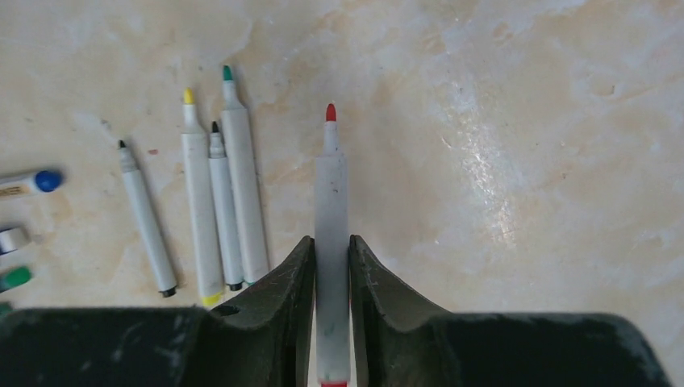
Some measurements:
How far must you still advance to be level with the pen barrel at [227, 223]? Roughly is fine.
22 millimetres
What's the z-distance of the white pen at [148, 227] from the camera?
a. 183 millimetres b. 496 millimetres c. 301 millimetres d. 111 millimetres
a
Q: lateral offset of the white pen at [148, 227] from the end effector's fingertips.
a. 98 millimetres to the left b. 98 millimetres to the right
a
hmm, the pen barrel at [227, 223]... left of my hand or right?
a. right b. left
b
